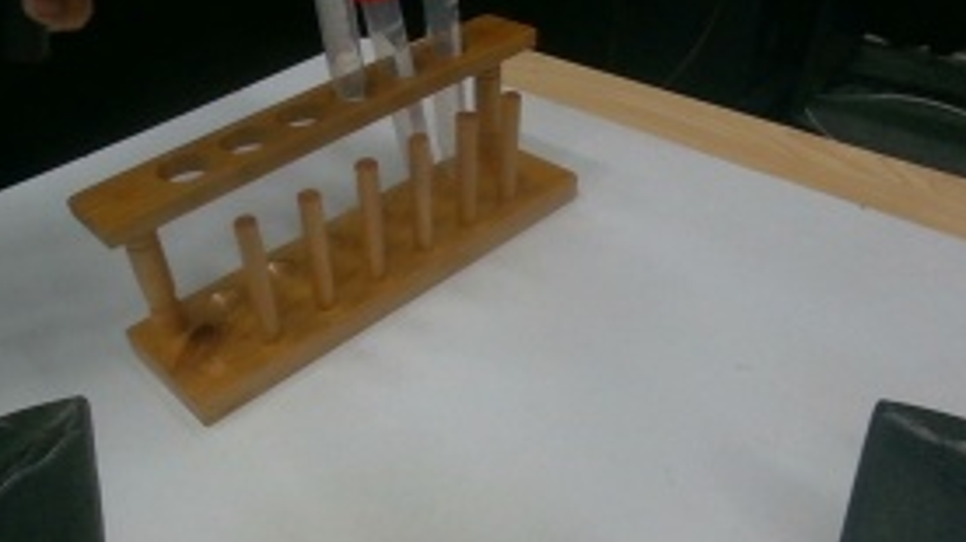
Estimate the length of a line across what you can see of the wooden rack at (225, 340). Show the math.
Real size ≈ 19.2 cm
Edge pixels: (149, 304), (516, 140)
Apparent size = √((516 − 149)² + (304 − 140)²) = 402 px
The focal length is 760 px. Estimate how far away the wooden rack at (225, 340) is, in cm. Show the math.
Distance = focal length × real size / apparent size = 760 × 19.2 / 402 = 36.3 cm
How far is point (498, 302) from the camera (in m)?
0.361
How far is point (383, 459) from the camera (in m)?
0.299
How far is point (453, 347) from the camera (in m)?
0.342
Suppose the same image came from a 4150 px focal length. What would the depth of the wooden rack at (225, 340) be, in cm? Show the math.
Distance = focal length × real size / apparent size = 4150 × 19.2 / 402 = 198.2 cm
